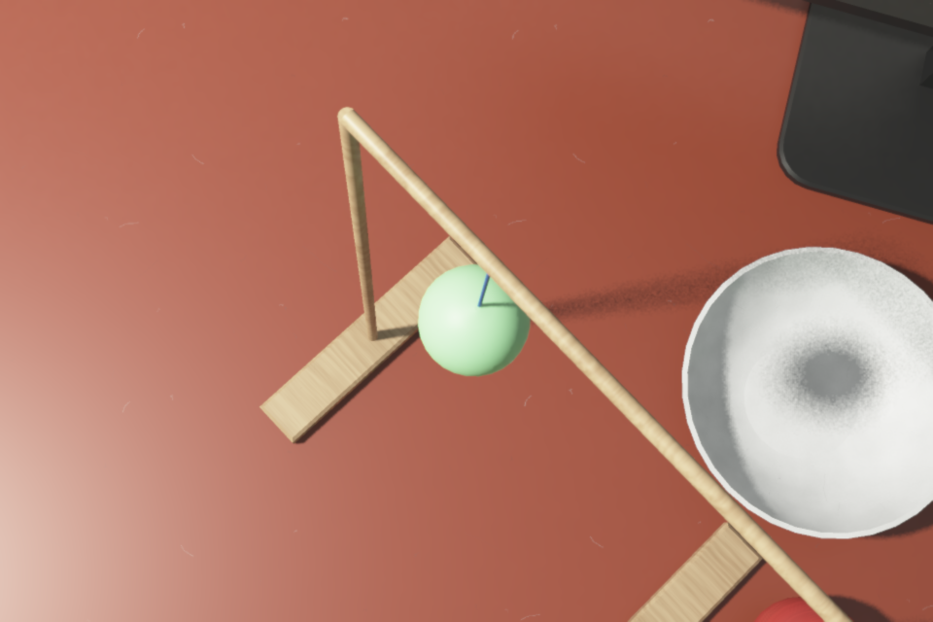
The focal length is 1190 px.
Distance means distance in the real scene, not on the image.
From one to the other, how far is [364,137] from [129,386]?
0.409m

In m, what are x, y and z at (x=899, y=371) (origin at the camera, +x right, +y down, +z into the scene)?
(0.272, 0.038, 0.746)

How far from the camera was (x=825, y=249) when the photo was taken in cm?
72.4

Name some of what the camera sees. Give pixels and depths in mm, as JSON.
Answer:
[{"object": "ball", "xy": [470, 326], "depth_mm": 433}]

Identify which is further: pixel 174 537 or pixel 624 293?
pixel 624 293

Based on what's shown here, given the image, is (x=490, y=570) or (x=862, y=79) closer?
(x=490, y=570)

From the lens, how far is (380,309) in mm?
742

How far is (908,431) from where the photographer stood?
735mm

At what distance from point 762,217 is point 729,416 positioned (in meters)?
0.136

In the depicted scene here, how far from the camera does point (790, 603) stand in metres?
0.685

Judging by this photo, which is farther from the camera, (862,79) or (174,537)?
(862,79)

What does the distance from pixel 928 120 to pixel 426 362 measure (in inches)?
14.64

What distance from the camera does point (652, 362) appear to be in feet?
2.480

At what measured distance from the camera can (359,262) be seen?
0.555 meters

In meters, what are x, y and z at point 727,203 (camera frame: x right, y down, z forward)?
(0.172, -0.071, 0.782)

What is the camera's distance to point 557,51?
0.799 metres

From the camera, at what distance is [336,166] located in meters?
0.773

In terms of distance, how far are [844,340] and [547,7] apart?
0.296 meters
